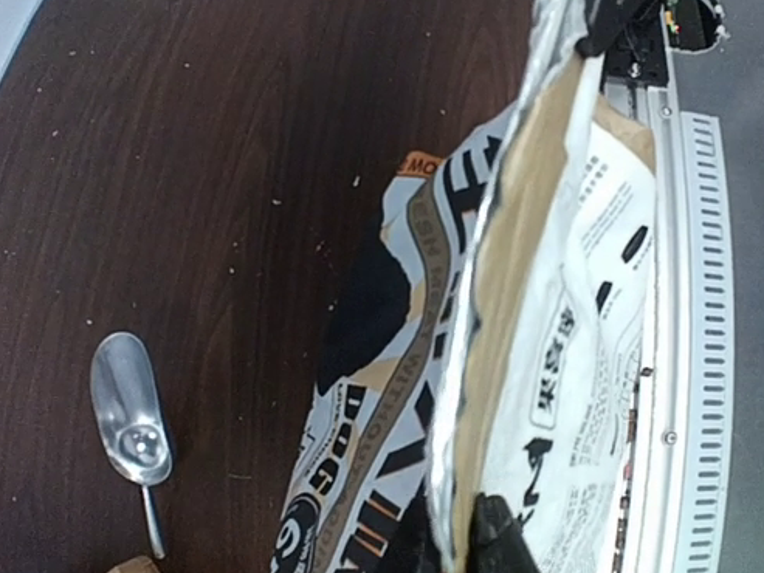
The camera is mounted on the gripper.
The forward offset of the silver metal scoop @ (121,380) from the gripper's fingertips along the approach axis is 19 centimeters.
Laterally, the silver metal scoop @ (121,380) lies away from the gripper tips by 24 centimeters to the left.
